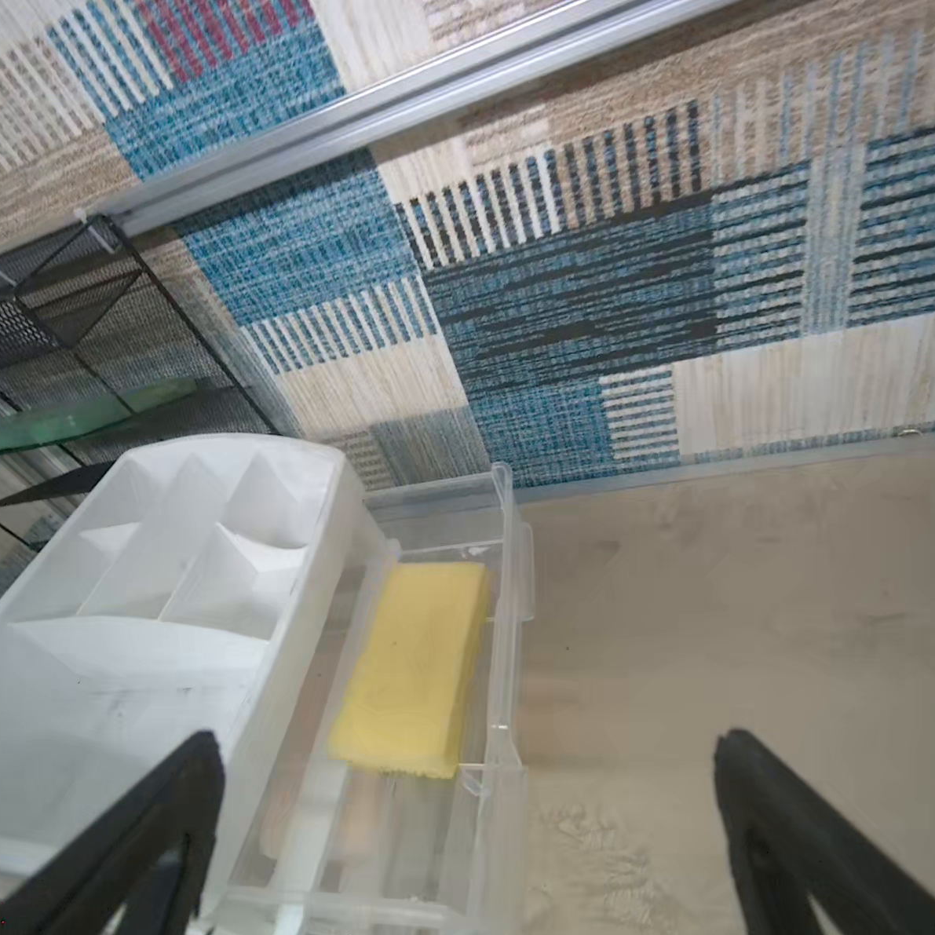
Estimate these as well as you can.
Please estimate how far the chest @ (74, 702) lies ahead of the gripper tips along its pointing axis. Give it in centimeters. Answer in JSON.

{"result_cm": 16.0}

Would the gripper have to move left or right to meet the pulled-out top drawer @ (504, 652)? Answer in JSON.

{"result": "right"}

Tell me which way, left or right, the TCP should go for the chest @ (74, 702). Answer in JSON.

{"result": "left"}

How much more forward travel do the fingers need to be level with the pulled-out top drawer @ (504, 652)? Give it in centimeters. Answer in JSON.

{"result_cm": 15.6}

